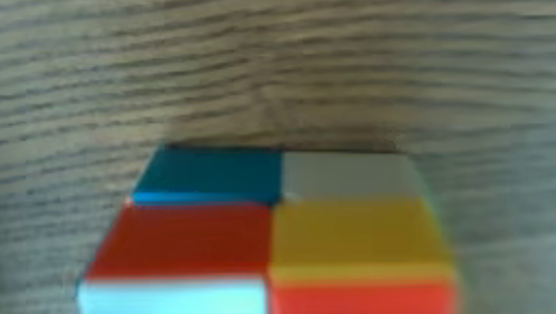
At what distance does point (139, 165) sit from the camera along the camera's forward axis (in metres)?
0.136

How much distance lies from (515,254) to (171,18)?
8.2 centimetres

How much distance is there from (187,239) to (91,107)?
44 millimetres

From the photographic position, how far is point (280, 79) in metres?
0.130

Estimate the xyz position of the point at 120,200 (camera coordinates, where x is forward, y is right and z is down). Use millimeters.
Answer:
(139, -31, 9)

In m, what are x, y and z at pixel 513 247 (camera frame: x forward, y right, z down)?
(0.141, 0.048, 0.018)

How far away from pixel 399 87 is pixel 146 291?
6.4cm

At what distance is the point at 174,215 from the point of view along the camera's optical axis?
10.8 centimetres

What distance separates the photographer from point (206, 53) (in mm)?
129

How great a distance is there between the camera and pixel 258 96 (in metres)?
0.131

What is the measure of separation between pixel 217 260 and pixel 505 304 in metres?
0.077

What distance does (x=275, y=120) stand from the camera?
0.133 meters

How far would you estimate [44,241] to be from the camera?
14.2 centimetres

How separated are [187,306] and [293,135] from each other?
0.052m

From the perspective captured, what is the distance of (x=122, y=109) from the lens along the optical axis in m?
0.132

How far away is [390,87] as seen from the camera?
0.130 m

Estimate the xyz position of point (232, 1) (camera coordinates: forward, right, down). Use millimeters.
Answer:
(126, -8, -28)
